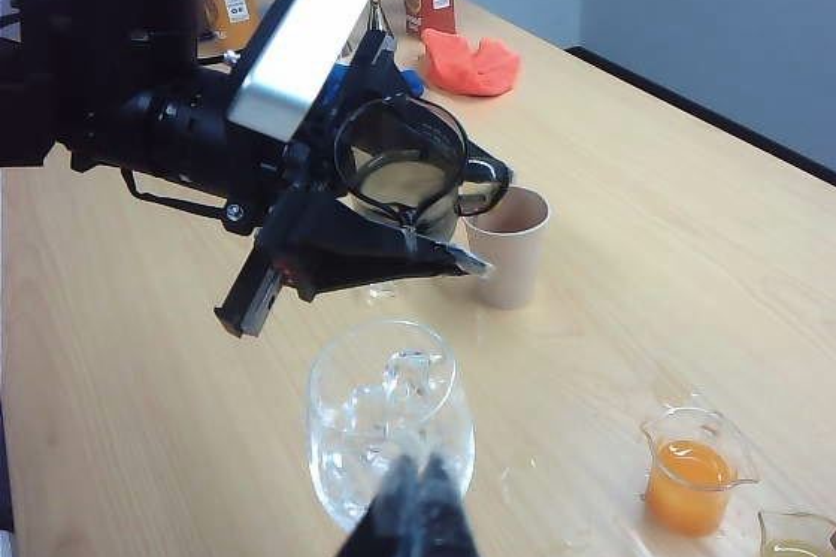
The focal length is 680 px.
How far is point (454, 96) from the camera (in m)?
0.954
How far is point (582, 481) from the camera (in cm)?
46.9
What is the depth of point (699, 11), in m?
2.274
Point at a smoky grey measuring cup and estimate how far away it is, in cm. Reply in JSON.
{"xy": [405, 145], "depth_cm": 30.8}
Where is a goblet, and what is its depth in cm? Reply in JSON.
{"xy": [391, 414], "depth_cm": 31.4}
